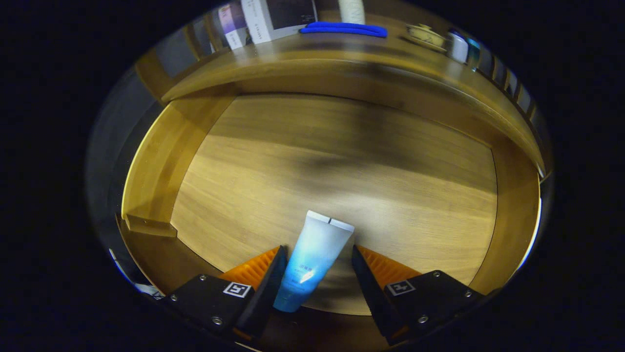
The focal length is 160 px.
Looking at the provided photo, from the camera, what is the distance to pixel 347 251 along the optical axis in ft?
0.443

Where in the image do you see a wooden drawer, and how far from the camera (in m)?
(342,166), 0.164 m

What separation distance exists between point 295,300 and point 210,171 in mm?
197

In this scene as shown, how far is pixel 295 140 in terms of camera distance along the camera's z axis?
0.180 m

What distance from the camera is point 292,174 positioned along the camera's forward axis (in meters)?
0.165

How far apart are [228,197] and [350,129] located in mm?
170

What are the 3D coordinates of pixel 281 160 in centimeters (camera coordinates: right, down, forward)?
(-3.9, -2.8, 17.2)

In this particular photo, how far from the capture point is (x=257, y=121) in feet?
0.644

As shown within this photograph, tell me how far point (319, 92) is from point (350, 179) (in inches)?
5.95

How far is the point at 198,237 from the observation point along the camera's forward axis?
0.146 m

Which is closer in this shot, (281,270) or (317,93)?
(281,270)

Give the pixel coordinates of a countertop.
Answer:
[342,54]

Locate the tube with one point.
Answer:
(312,259)

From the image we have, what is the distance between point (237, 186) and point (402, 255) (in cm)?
19.6

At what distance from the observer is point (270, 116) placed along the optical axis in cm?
19.7

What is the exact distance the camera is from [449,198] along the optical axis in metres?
0.138

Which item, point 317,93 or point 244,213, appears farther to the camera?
point 317,93

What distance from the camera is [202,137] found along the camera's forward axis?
19.3 centimetres

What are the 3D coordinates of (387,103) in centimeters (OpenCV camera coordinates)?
(9.5, -12.2, 17.6)

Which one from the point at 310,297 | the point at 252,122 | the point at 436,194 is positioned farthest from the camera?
the point at 252,122
